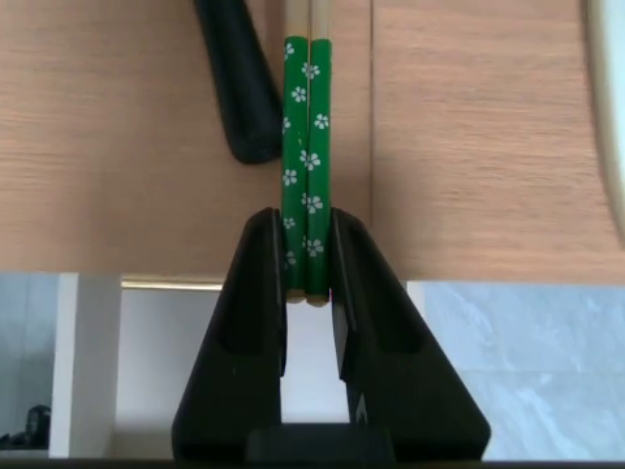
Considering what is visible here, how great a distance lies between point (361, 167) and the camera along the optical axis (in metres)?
0.145

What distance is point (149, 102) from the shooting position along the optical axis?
13.7 centimetres

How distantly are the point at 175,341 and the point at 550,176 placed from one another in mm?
494

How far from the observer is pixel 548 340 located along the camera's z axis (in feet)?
3.207

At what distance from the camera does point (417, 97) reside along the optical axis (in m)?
0.150

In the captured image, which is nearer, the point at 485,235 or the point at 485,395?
the point at 485,235

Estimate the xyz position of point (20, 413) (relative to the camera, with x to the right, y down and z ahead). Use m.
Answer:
(-0.612, 0.376, 0.822)

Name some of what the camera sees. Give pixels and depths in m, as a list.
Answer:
- black spoon [235, 90]: 0.136 m

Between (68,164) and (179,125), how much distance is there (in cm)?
3.9

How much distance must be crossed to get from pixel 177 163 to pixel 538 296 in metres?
1.007

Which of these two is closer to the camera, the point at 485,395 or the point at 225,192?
the point at 225,192

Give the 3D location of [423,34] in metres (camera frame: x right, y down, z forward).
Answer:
(0.039, -0.071, 0.154)

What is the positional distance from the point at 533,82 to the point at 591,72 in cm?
2.0

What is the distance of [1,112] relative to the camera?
0.430 ft

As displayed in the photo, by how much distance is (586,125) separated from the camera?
6.07 inches

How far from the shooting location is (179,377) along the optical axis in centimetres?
53.7

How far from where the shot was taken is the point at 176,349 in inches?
21.19

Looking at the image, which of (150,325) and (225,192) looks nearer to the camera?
(225,192)
